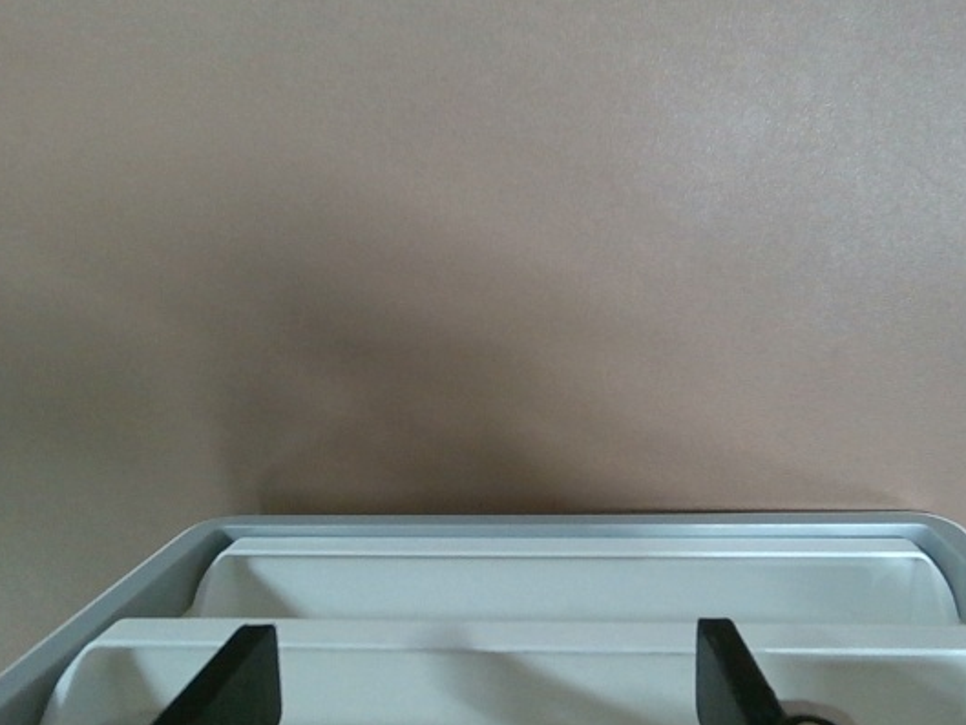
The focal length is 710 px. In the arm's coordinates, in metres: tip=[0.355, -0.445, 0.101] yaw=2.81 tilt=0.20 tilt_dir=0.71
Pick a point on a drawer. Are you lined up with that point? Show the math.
Drawer: at (570, 665)
Where the gripper would land: (538, 461)
Gap right in the picture ≈ 0.017 m
Gap up in the picture ≈ -0.015 m
Picture right, in the arm's axes = (cos(yaw), sin(yaw)) = (cos(2.81), sin(2.81)) = (-0.946, 0.326)
Picture up, in the arm's axes = (-sin(yaw), cos(yaw)) = (-0.326, -0.946)
Move = gap right × picture right + gap up × picture up = 0.017 × (-0.946, 0.326) + (-0.015) × (-0.326, -0.946) = (-0.011, 0.020) m
Goal = tip + move = (0.355, -0.445) + (-0.011, 0.020) = (0.344, -0.425) m
Length of the move = √((-0.011)² + 0.020²) = 0.023 m
Lined up (within 0.02 m)? 0.023 ≥ 0.02, so no
